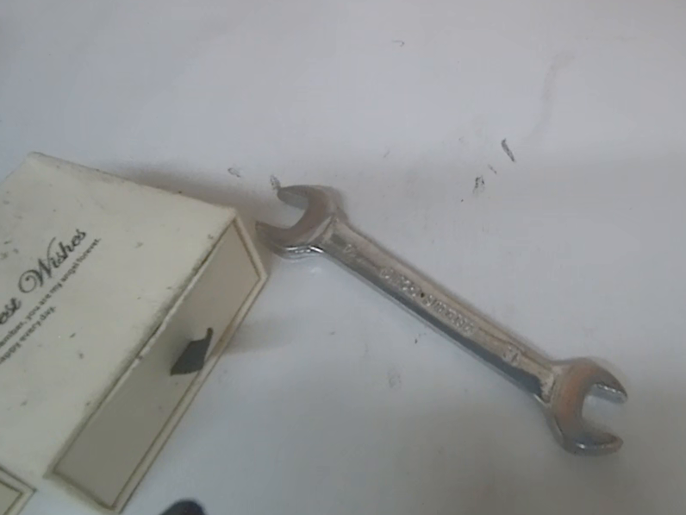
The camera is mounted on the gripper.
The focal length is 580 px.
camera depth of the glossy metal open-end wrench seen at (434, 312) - 0.198 m
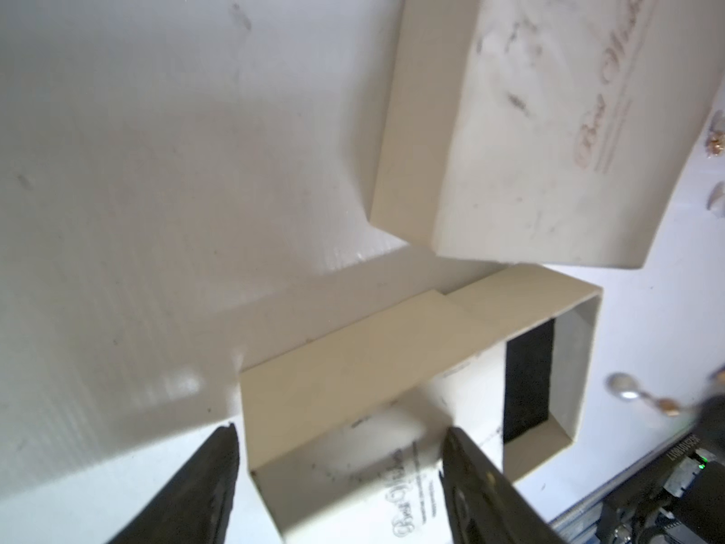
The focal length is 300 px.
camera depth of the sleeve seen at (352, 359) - 0.094 m
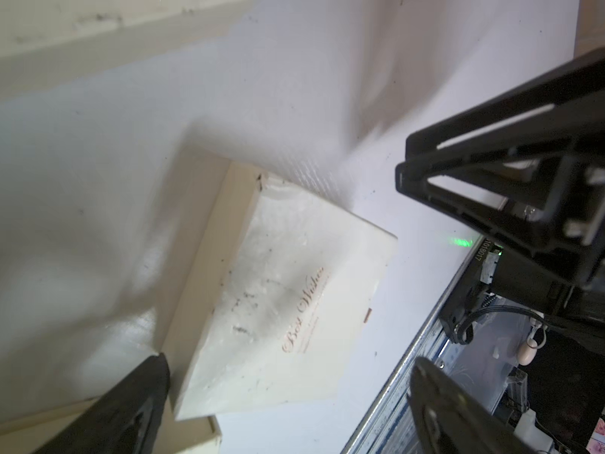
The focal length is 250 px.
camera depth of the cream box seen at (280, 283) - 0.108 m
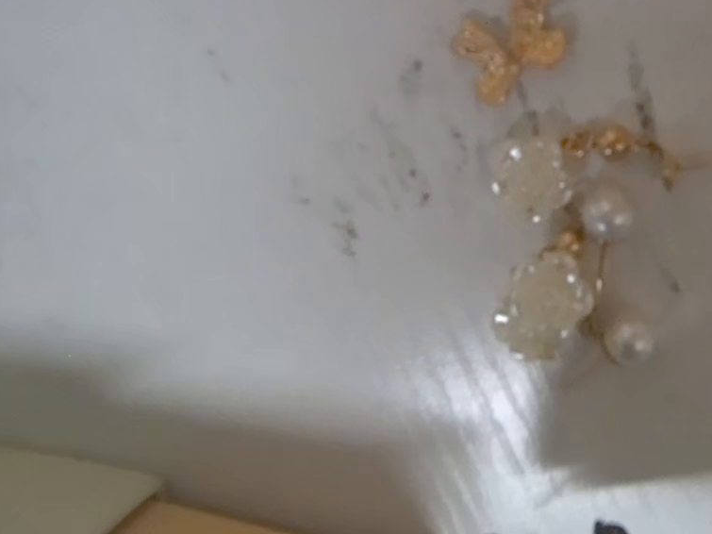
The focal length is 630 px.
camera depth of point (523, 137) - 0.087 m
